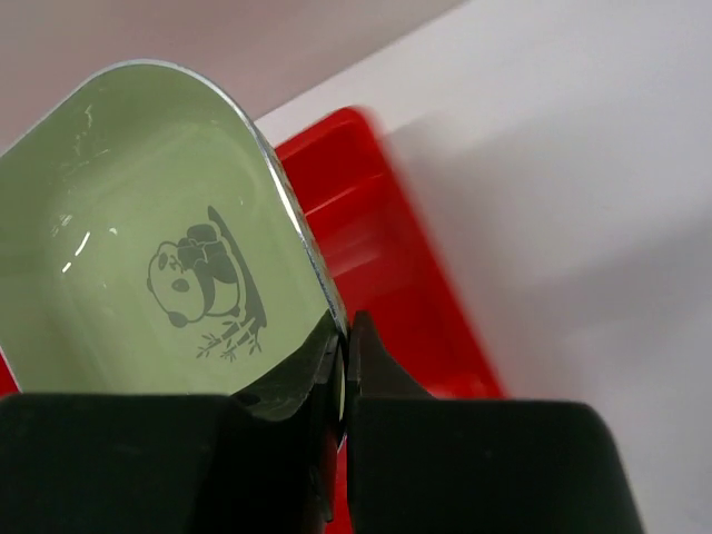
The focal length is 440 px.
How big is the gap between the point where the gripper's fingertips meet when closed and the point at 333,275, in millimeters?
204

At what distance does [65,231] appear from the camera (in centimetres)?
18.6

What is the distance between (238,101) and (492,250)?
24.9 cm

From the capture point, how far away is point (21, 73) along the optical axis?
0.282 m

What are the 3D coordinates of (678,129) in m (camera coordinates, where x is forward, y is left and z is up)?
(0.294, -0.213, 0.092)

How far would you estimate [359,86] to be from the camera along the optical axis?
1.243 feet

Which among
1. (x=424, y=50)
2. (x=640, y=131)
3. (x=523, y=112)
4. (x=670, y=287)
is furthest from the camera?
(x=424, y=50)

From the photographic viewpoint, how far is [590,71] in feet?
1.049

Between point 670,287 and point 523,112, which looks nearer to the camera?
point 670,287

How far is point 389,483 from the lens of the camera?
0.097 feet

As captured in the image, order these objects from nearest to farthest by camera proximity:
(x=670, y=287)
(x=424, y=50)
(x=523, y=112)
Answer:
(x=670, y=287), (x=523, y=112), (x=424, y=50)

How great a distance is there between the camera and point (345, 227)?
355 mm

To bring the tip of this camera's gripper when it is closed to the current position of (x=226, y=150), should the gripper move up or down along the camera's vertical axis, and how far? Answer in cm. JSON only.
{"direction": "up", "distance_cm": 6.3}

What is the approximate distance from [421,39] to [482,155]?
120 mm

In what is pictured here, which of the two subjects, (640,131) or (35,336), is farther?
(640,131)

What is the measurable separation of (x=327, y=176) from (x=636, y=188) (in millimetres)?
219

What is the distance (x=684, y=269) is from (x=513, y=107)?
0.164 m

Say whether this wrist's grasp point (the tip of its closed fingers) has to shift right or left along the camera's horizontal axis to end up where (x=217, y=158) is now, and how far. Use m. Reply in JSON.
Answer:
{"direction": "left", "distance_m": 0.052}

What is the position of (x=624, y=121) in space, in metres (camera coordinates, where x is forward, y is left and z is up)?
(0.306, -0.183, 0.101)

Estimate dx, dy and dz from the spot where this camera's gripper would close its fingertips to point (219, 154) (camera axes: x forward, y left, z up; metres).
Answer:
(0.020, 0.051, 0.062)

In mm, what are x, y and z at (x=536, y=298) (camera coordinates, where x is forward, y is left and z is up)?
(304, -119, -24)

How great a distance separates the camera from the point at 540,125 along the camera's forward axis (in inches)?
12.76

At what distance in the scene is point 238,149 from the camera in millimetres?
167

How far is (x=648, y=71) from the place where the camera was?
30.7cm

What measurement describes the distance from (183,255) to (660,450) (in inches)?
11.62

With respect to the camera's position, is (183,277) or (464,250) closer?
(183,277)

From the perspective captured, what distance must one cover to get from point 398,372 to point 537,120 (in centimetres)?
29.4
